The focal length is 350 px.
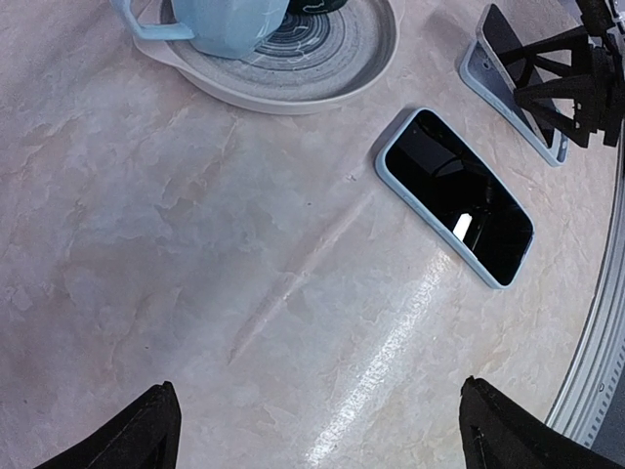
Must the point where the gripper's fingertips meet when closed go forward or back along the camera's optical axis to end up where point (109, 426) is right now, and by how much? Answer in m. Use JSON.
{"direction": "back", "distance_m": 0.029}

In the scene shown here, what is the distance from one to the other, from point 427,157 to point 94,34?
278 millimetres

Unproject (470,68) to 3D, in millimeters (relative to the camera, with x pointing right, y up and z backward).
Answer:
(147, 156, -275)

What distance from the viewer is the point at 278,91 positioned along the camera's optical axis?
0.724 feet

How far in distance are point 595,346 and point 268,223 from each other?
1.248ft

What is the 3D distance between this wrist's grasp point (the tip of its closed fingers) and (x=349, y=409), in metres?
0.14

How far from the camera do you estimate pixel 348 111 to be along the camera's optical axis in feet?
0.80

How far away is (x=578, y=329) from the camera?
281 millimetres

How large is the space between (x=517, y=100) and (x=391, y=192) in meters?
0.16

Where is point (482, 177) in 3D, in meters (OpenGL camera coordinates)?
(0.136, 0.046, -0.252)

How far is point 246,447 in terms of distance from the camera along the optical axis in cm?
19.2

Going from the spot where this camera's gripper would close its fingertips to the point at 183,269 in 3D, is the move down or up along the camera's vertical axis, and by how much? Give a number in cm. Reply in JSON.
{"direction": "up", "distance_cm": 3.0}

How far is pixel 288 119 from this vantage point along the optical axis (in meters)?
0.23

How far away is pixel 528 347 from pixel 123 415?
0.31 m

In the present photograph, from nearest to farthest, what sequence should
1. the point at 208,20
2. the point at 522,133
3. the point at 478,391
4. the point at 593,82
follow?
the point at 478,391
the point at 208,20
the point at 593,82
the point at 522,133

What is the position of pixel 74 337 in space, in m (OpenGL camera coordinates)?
(-0.150, -0.064, -0.175)

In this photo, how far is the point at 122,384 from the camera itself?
0.586 ft

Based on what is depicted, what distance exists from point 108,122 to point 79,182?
0.04 metres

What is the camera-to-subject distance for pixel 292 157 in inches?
8.92

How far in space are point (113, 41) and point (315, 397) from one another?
0.30m

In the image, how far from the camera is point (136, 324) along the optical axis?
18.7 centimetres

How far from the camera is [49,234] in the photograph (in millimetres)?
179

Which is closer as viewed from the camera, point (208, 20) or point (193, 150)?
point (208, 20)

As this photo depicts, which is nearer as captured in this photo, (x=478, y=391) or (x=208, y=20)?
(x=478, y=391)

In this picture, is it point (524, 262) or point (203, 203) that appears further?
point (524, 262)

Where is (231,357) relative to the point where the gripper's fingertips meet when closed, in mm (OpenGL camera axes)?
(-51, -24, -105)

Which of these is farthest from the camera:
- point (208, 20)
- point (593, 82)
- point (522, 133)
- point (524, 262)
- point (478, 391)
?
point (522, 133)
